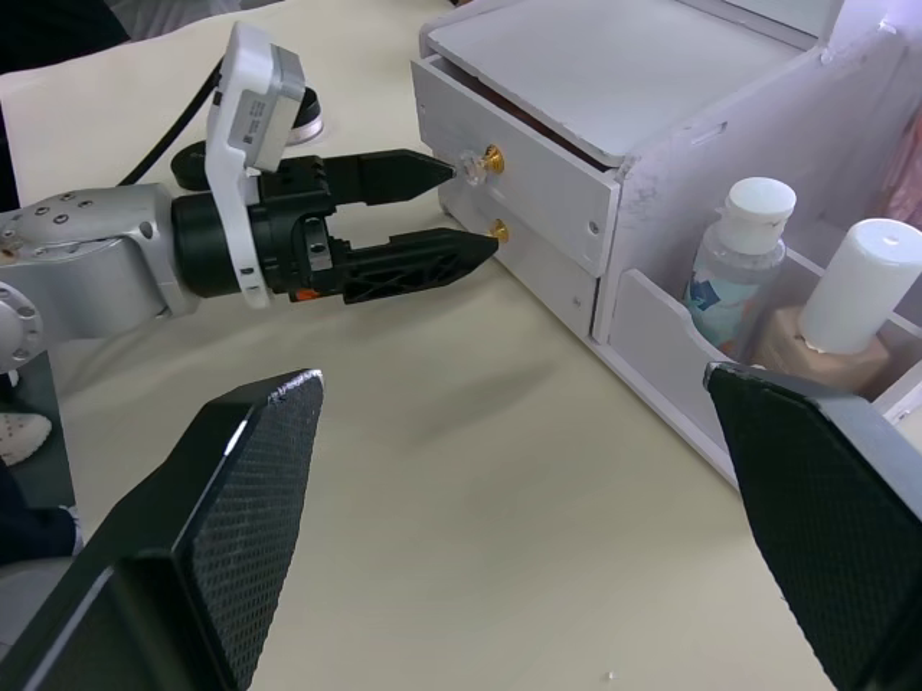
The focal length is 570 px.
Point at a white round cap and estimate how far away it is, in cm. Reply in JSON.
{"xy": [759, 202], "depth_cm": 20.6}
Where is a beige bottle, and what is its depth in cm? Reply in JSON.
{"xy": [824, 341], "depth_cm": 20.2}
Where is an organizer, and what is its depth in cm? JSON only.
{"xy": [625, 111], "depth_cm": 23.4}
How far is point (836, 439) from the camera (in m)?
0.068
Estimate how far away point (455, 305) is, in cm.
33.0
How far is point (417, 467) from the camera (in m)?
0.264
